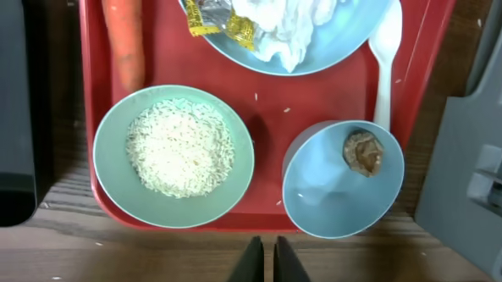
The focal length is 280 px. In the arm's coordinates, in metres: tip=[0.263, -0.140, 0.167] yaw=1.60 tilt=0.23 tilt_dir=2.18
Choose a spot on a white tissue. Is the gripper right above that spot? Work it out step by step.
White tissue: pixel (286, 18)
Going straight down, the gripper lands at: (235, 134)
Gap right in the image ≈ 0.037 m
Gap up in the image ≈ 0.090 m
Image right, in the arm's axes = (cos(yaw), sin(yaw)) = (cos(1.60), sin(1.60)) = (-0.029, 1.000)
Image up, in the arm's axes = (-sin(yaw), cos(yaw)) = (-1.000, -0.029)
Move = gap right × image right + gap up × image up = 0.037 × (-0.029, 1.000) + 0.090 × (-1.000, -0.029) = (-0.091, 0.034) m
Goal = tip + move = (0.263, -0.140) + (-0.091, 0.034) = (0.172, -0.106) m
Length of the move = √((-0.091)² + 0.034²) = 0.097 m
Lined up (within 0.02 m)? 0.097 ≥ 0.02, so no
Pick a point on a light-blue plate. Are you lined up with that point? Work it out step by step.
Light-blue plate: pixel (339, 36)
Going straight down, the gripper lands at: (235, 134)
Gap right in the image ≈ 0.096 m
Gap up in the image ≈ 0.083 m
Image right, in the arm's axes = (cos(yaw), sin(yaw)) = (cos(1.60), sin(1.60)) = (-0.029, 1.000)
Image up, in the arm's axes = (-sin(yaw), cos(yaw)) = (-1.000, -0.029)
Move = gap right × image right + gap up × image up = 0.096 × (-0.029, 1.000) + 0.083 × (-1.000, -0.029) = (-0.086, 0.094) m
Goal = tip + move = (0.263, -0.140) + (-0.086, 0.094) = (0.177, -0.046) m
Length of the move = √((-0.086)² + 0.094²) = 0.127 m
Lined up (within 0.02 m)? 0.127 ≥ 0.02, so no
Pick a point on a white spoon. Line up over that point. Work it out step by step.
White spoon: pixel (384, 41)
Going straight down, the gripper lands at: (235, 134)
Gap right in the image ≈ 0.138 m
Gap up in the image ≈ 0.080 m
Image right, in the arm's axes = (cos(yaw), sin(yaw)) = (cos(1.60), sin(1.60)) = (-0.029, 1.000)
Image up, in the arm's axes = (-sin(yaw), cos(yaw)) = (-1.000, -0.029)
Move = gap right × image right + gap up × image up = 0.138 × (-0.029, 1.000) + 0.080 × (-1.000, -0.029) = (-0.084, 0.136) m
Goal = tip + move = (0.263, -0.140) + (-0.084, 0.136) = (0.179, -0.004) m
Length of the move = √((-0.084)² + 0.136²) = 0.160 m
Lined up already (within 0.02 m)? 0.160 ≥ 0.02, so no
